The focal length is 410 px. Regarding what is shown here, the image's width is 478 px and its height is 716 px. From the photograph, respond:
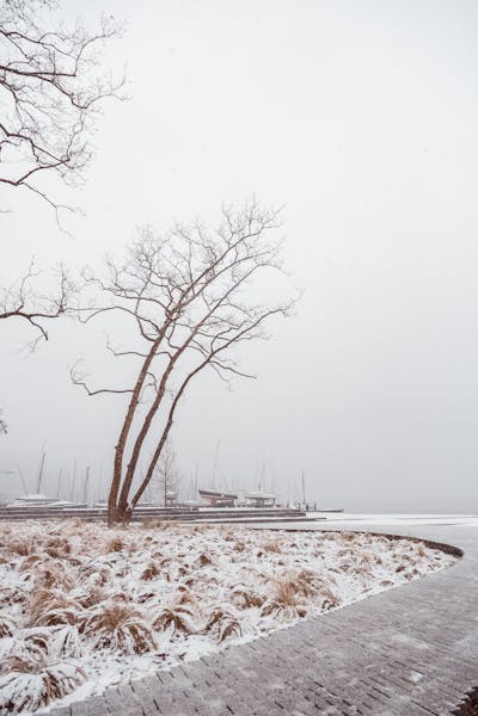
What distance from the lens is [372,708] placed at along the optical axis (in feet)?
6.59

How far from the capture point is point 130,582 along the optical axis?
4.59 m

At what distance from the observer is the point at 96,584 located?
4.52 metres

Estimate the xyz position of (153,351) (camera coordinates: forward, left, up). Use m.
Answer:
(13.40, 2.82, 0.22)

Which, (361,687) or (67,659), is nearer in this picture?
(361,687)

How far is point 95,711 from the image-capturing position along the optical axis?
2.09 meters

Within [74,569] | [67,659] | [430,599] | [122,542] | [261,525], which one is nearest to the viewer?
[67,659]

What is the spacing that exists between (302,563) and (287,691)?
3913 mm

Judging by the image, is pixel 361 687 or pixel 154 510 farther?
pixel 154 510

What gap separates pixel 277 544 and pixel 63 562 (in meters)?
3.63

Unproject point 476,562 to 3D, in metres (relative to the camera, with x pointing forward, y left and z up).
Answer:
(6.39, -3.73, -3.22)

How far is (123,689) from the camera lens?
233 centimetres

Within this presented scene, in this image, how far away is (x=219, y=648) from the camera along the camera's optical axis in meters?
3.10

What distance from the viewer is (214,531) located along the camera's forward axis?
973 cm

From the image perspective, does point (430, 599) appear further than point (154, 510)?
No

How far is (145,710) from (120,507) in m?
11.1

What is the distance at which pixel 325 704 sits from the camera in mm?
2055

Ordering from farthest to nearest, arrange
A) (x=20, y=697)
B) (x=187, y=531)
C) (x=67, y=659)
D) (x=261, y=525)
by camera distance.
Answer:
(x=261, y=525) → (x=187, y=531) → (x=67, y=659) → (x=20, y=697)

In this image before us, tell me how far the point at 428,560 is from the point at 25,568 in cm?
635

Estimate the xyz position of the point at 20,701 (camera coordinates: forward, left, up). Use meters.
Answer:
(2.20, 1.18, -1.86)

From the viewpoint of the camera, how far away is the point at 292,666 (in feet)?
8.31

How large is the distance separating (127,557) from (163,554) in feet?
1.71

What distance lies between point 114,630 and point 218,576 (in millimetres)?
2093
